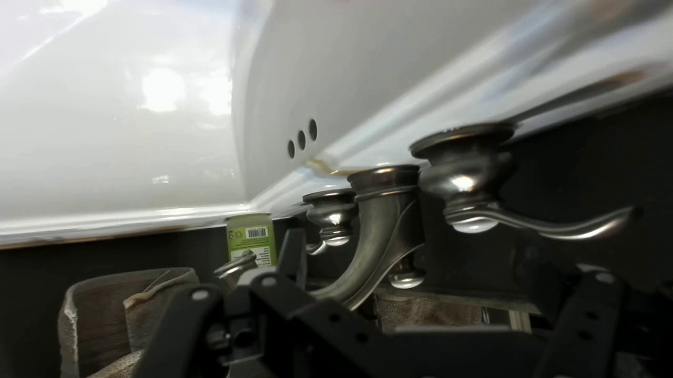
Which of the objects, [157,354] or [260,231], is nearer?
[157,354]

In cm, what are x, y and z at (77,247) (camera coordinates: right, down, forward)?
(-36.7, 7.7, 54.1)

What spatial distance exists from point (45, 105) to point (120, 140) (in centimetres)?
7.0

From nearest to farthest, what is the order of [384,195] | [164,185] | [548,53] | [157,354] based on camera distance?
[157,354], [548,53], [384,195], [164,185]

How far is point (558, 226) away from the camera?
20.0 cm

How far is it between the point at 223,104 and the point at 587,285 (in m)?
0.40

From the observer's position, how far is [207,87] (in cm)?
40.6

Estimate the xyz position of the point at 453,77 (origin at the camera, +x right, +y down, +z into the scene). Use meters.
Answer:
(0.046, -0.047, 0.158)

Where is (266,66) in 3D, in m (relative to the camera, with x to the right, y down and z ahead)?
(-0.066, -0.112, 0.345)

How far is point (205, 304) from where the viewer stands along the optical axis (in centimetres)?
10.1

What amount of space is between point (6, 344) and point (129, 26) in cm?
46.0

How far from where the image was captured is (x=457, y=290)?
31.1 centimetres

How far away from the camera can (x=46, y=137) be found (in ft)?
1.16

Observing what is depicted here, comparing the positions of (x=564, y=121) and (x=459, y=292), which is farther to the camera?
(x=459, y=292)

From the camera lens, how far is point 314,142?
0.28 metres

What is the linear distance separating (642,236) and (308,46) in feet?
0.75

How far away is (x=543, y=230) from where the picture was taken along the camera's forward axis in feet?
0.66

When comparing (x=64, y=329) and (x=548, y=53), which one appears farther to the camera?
(x=64, y=329)

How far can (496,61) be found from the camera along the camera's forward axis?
0.14 m

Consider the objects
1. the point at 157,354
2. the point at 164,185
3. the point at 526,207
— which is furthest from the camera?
the point at 164,185

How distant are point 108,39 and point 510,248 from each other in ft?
1.17

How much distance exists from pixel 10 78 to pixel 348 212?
307mm

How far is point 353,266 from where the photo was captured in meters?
0.30
